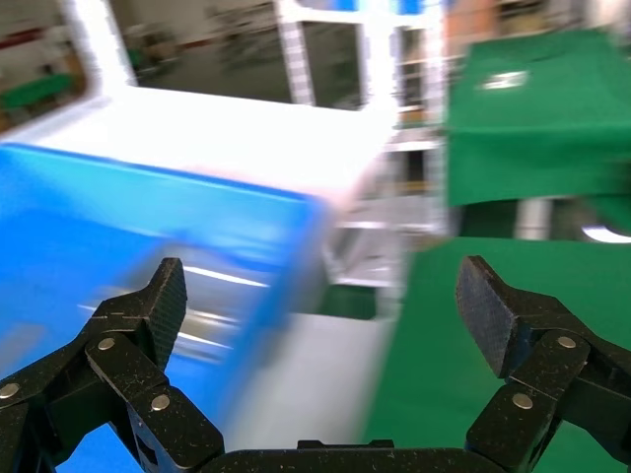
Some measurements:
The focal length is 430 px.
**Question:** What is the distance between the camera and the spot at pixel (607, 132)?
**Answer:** 1.19 metres

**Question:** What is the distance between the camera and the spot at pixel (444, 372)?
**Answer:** 0.57 metres

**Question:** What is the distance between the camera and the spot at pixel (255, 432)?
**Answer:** 0.63 metres

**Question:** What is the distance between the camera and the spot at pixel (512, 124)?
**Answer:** 1.27 metres

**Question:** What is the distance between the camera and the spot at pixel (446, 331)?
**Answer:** 0.63 metres

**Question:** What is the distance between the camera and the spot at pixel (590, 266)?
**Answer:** 0.70 metres

